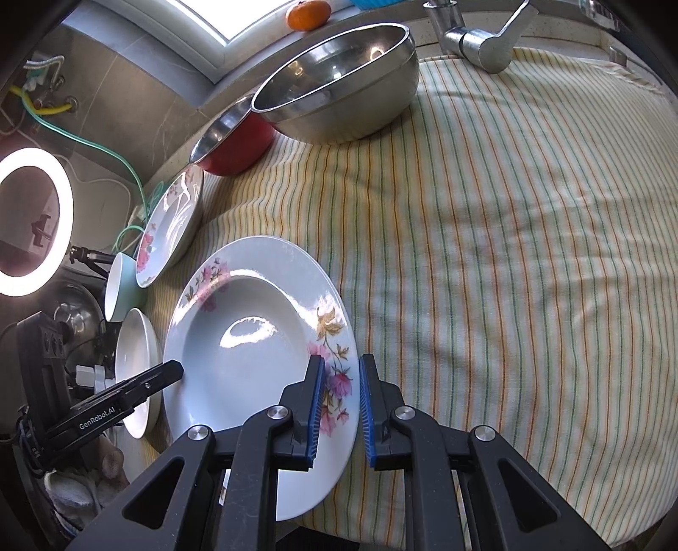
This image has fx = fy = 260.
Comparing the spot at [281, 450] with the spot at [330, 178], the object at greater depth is the spot at [330, 178].
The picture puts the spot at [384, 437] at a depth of seventy-one millimetres.
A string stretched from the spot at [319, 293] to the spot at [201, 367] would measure one hundred thirty-seven millimetres.
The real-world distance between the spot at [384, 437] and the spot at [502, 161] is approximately one hundred seventy-one millimetres.
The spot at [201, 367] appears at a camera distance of one hundred ninety-four millimetres.
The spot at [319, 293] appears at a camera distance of one hundred thirty-seven millimetres.
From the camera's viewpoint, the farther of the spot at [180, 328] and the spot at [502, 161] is the spot at [180, 328].
